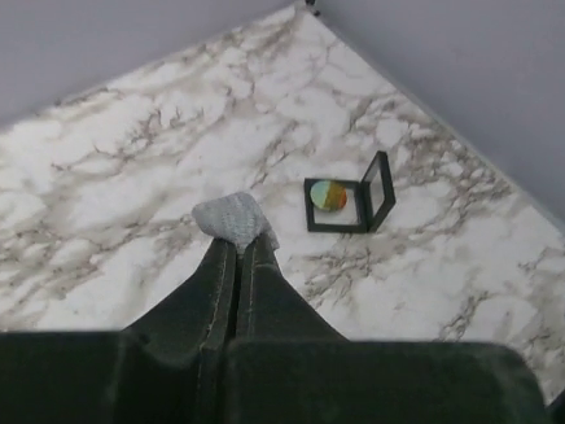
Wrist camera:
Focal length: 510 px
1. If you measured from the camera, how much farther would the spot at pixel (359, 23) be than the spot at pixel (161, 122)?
16.9 cm
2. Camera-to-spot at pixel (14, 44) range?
52.7 cm
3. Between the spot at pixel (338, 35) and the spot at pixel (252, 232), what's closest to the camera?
the spot at pixel (252, 232)
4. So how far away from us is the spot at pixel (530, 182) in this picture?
71.5 cm
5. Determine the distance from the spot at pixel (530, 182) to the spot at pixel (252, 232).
67.9 cm
